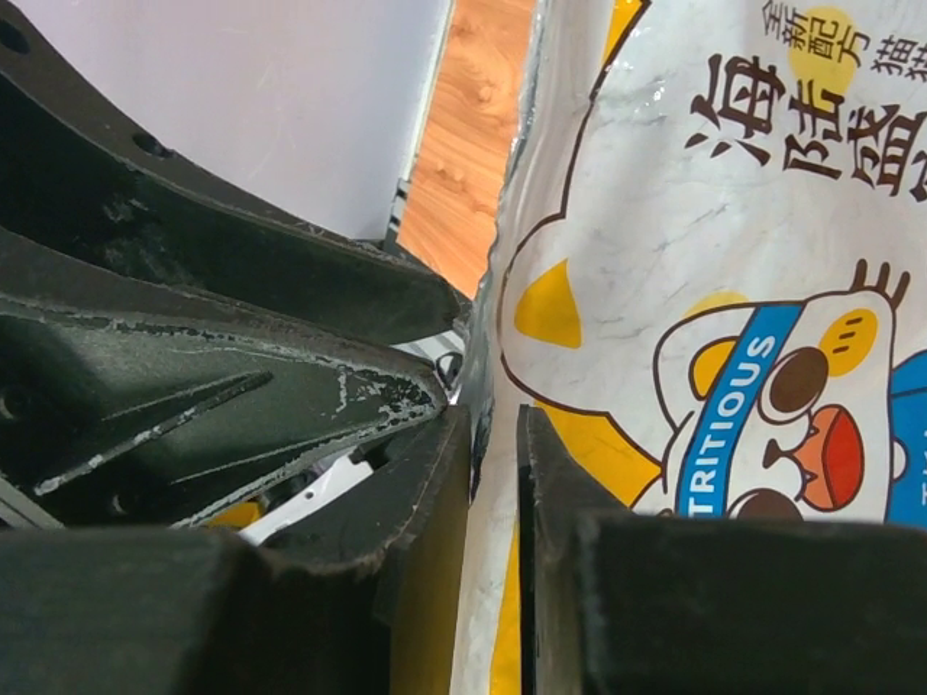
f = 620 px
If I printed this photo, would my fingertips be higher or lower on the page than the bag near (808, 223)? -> lower
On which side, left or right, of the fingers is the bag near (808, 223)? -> right
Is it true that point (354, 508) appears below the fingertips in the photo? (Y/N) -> Y
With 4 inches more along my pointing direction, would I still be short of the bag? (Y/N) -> N
